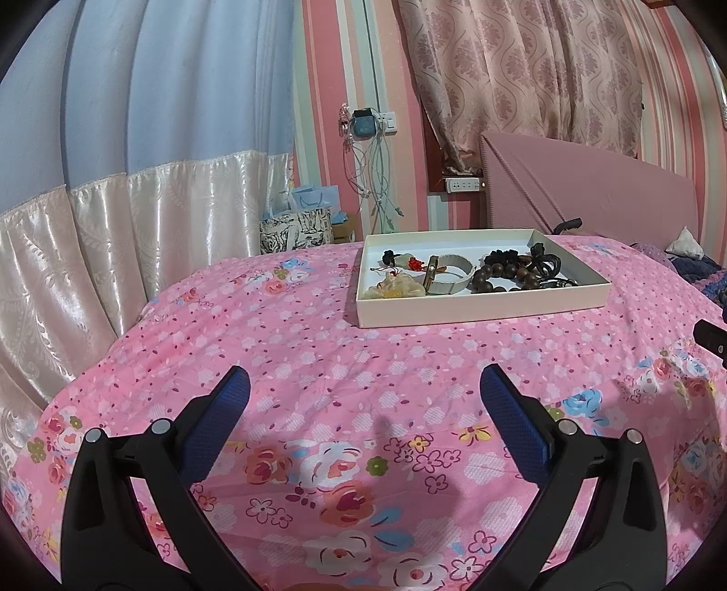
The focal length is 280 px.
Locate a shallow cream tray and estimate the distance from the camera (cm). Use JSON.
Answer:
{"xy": [482, 309], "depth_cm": 27.7}

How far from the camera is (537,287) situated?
0.308 meters

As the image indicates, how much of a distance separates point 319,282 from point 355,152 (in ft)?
2.763

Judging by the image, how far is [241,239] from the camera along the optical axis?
2.042ft

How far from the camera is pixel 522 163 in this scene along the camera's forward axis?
0.924 metres

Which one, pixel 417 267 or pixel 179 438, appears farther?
pixel 417 267

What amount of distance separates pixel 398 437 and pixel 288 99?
1206 mm

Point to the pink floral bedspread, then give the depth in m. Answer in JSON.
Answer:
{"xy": [318, 355], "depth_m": 0.259}

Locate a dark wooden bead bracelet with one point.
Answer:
(505, 275)

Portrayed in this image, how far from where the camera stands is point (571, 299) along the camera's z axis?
0.263 m

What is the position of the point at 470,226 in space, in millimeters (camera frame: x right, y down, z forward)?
(477, -284, 1157)

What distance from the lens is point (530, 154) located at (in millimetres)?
914

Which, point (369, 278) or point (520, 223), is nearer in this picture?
point (369, 278)

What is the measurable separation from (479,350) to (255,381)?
0.676 feet

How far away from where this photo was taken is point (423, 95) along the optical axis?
0.887m

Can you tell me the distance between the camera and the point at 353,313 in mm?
324

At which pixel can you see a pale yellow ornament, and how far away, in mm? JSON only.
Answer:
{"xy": [393, 289], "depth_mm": 317}

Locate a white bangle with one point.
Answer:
(450, 275)

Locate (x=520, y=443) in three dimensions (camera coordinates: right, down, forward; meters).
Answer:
(0.050, 0.048, 0.069)

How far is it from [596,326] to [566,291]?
57 millimetres

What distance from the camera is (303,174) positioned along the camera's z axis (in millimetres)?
1092

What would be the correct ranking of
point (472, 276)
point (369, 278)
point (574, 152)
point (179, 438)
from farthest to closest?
point (574, 152) > point (369, 278) > point (472, 276) > point (179, 438)
